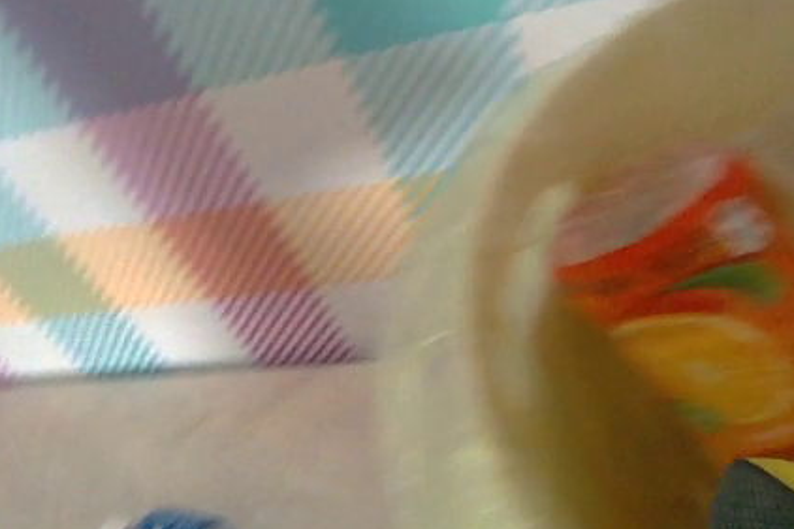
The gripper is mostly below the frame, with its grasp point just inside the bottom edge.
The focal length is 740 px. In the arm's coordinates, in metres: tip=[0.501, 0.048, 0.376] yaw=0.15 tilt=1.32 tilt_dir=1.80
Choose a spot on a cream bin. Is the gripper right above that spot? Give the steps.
Cream bin: at (493, 336)
Spot straight below the gripper: below the picture
Error right in the picture ≈ 0.018 m
Error up in the picture ≈ 0.077 m
Picture right, in the arm's axes = (cos(yaw), sin(yaw)) = (cos(0.15), sin(0.15)) = (0.989, 0.149)
Picture up, in the arm's axes = (-sin(yaw), cos(yaw)) = (-0.149, 0.989)
Move = error right · picture right + error up · picture up = 0.018 · (0.989, 0.149) + 0.077 · (-0.149, 0.989) = (0.006, 0.079) m
Goal = tip + move = (0.501, 0.048) + (0.006, 0.079) = (0.507, 0.127) m
Distance to move = √(0.006² + 0.079²) = 0.079 m
Lined up (within 0.02 m)? 0.079 ≥ 0.02, so no
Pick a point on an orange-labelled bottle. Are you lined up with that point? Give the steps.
Orange-labelled bottle: at (700, 317)
Spot straight below the gripper: below the picture
Error right in the picture ≈ 0.072 m
Error up in the picture ≈ 0.091 m
Picture right, in the arm's axes = (cos(yaw), sin(yaw)) = (cos(0.15), sin(0.15)) = (0.989, 0.149)
Picture up, in the arm's axes = (-sin(yaw), cos(yaw)) = (-0.149, 0.989)
Move = error right · picture right + error up · picture up = 0.072 · (0.989, 0.149) + 0.091 · (-0.149, 0.989) = (0.058, 0.101) m
Goal = tip + move = (0.501, 0.048) + (0.058, 0.101) = (0.559, 0.149) m
Distance to move = √(0.058² + 0.101²) = 0.116 m
Lined up (within 0.02 m)? 0.116 ≥ 0.02, so no
